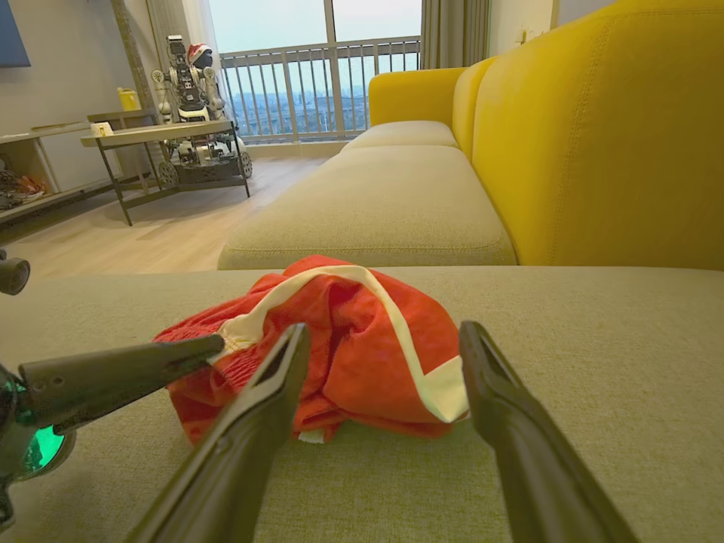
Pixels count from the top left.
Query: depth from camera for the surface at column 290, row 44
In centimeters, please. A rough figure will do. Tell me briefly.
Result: 387cm, roughly.
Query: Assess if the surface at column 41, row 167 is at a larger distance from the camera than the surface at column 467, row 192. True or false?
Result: True
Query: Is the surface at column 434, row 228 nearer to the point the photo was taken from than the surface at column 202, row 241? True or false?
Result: True
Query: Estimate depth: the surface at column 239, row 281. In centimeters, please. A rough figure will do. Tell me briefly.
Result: Around 47cm.
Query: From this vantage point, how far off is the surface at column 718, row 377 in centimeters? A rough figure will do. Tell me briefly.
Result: Around 25cm.
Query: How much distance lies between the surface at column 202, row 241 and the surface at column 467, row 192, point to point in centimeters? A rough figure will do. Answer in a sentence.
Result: My estimate is 137cm.
